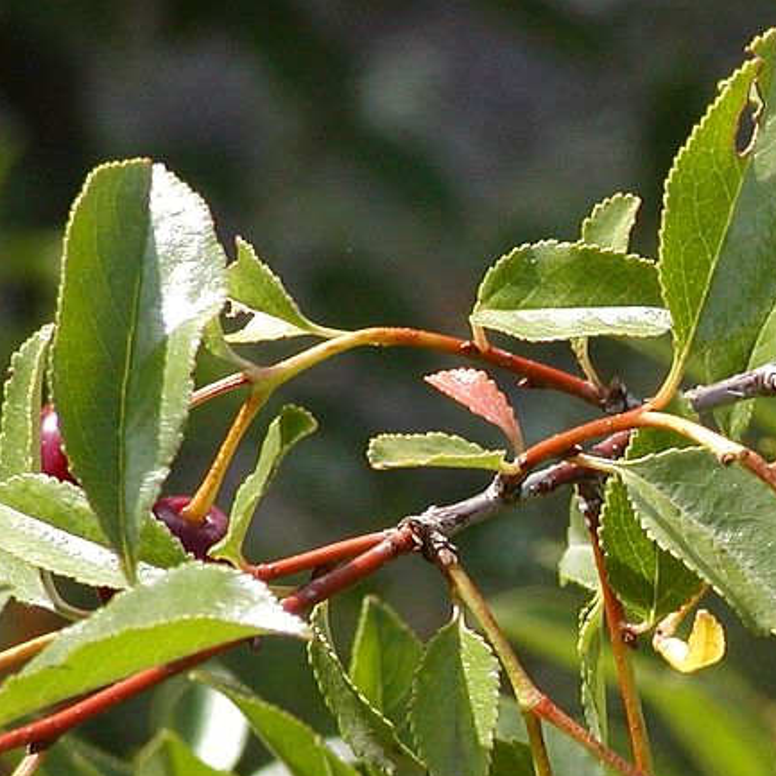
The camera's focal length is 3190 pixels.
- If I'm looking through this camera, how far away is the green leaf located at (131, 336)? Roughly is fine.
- 13 inches
